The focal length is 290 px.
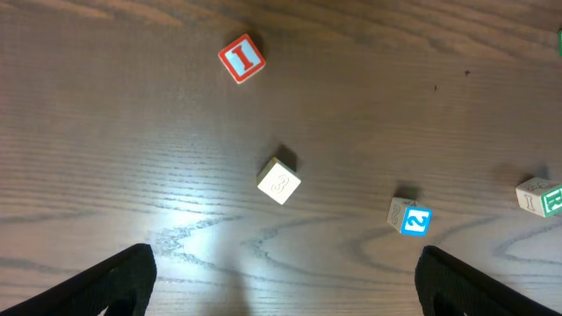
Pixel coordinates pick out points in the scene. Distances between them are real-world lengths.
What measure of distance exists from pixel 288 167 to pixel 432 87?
0.172 m

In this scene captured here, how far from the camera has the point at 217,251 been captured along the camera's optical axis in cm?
30.3

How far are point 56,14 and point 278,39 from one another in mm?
191

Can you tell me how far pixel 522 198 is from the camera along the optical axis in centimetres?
33.0

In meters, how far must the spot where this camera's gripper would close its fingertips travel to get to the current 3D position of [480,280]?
0.056

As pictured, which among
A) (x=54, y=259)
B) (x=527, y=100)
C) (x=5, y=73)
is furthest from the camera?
(x=527, y=100)

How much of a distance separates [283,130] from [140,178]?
0.148 m

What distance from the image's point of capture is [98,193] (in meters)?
0.275

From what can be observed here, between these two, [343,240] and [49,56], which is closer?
[49,56]

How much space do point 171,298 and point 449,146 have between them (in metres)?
0.347

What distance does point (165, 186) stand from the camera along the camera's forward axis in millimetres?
282

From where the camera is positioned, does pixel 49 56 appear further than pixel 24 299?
No

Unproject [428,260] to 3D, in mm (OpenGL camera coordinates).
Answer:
(45, -32, -89)

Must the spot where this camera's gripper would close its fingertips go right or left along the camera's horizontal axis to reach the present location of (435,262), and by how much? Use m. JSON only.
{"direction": "right", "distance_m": 0.046}

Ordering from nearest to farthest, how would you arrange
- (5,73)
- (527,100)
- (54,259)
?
(5,73) → (54,259) → (527,100)

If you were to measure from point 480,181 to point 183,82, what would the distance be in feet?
1.124

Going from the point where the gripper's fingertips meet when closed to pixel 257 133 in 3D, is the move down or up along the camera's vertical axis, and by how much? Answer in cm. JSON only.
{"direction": "up", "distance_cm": 5.8}

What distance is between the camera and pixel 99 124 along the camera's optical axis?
26.2 centimetres

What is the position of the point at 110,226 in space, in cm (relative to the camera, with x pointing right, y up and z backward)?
(-17.3, -6.8, -28.3)

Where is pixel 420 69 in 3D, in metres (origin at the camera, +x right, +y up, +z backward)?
(0.140, 0.091, -0.291)

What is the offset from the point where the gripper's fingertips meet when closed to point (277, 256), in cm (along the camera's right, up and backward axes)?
(-0.6, -7.5, -21.8)

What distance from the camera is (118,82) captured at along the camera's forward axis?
0.257 metres

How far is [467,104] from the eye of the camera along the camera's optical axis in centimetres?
30.6

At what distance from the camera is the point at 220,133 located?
278 millimetres

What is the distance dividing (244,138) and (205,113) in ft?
0.145

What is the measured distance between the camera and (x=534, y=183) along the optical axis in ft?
1.075

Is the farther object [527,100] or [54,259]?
[527,100]
